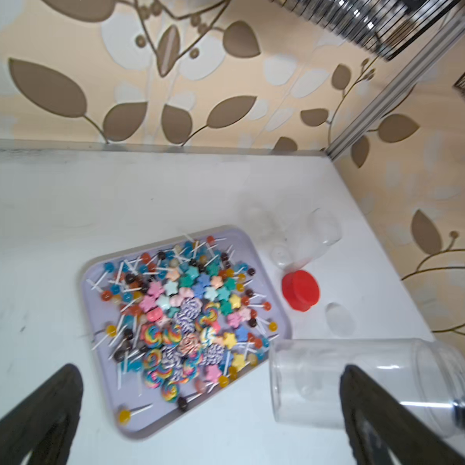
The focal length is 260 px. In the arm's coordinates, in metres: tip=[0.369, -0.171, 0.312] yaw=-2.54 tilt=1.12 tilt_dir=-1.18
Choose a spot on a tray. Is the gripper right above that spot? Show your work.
Tray: at (87, 289)
Going straight down, the gripper lands at: (113, 411)
Offset right in the picture ≈ -0.065 m
Offset up in the picture ≈ 0.135 m
Picture right, in the arm's axes = (cos(yaw), sin(yaw)) = (cos(-2.54), sin(-2.54)) = (-0.824, -0.566)
Picture up, in the arm's axes = (-sin(yaw), cos(yaw)) = (0.566, -0.824)
Move = offset right × picture right + offset up × picture up = -0.065 × (-0.824, -0.566) + 0.135 × (0.566, -0.824) = (0.130, -0.074) m
Goal = tip + move = (0.369, -0.171) + (0.130, -0.074) = (0.499, -0.245) m
Distance to move = √(0.130² + (-0.074)²) = 0.150 m
Lined up (within 0.02 m)? 0.150 ≥ 0.02, so no
